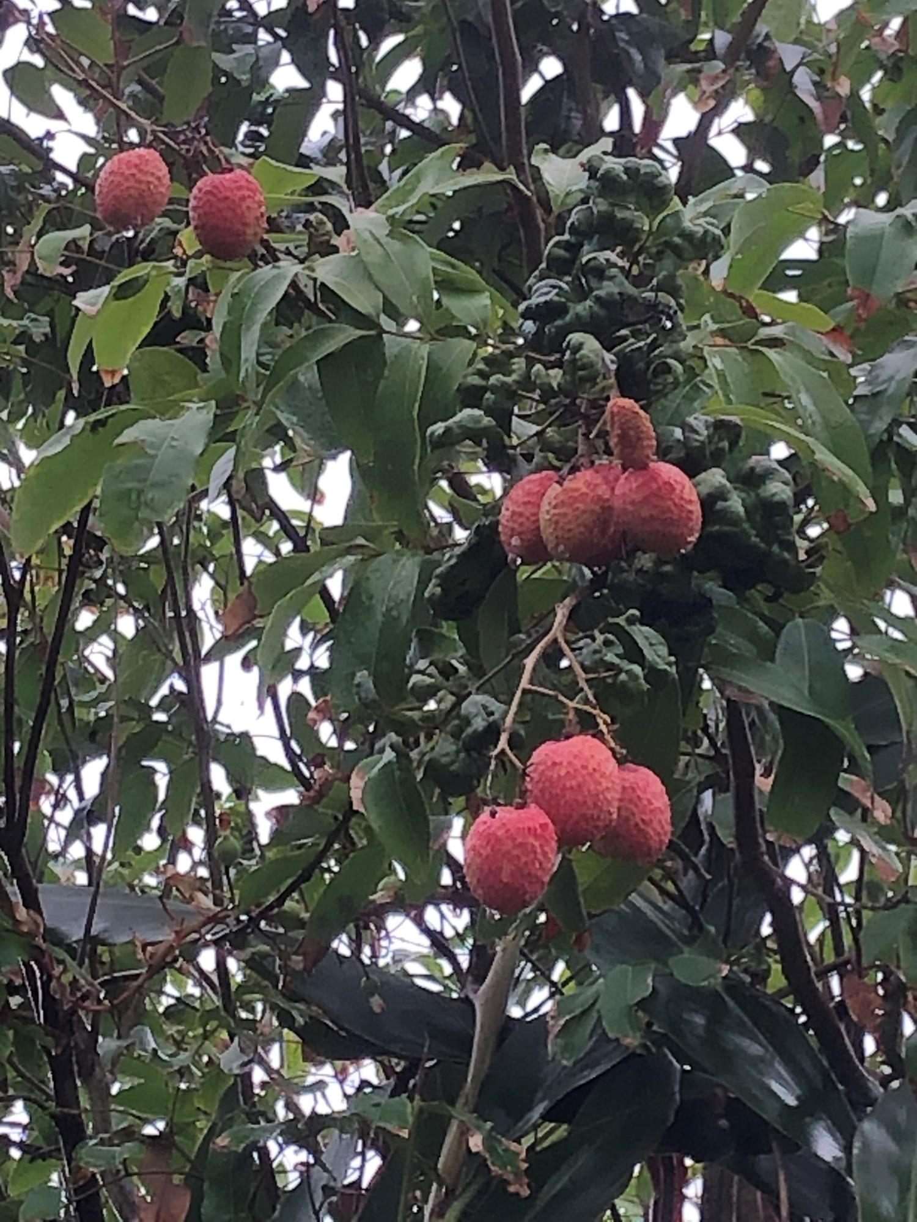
Give an estimate of the overall length of the cluster of lychee fruit at (565, 820). Give it in millimetres. Roughly is fine.
Answer:
roughly 65 millimetres
will need to grip the green leaf at (758, 1058), how wide is it
Give it in millimetres. Roughly is fine.
Answer:
roughly 38 millimetres
need width of the dark green leaf at (398, 811)
Give it in millimetres. Roughly is fine.
Answer:
roughly 19 millimetres
Does the lychee fruit at (574, 787) measure less than 70 millimetres from side to side? Write 1 for yes and 0 for no.
Answer:
1
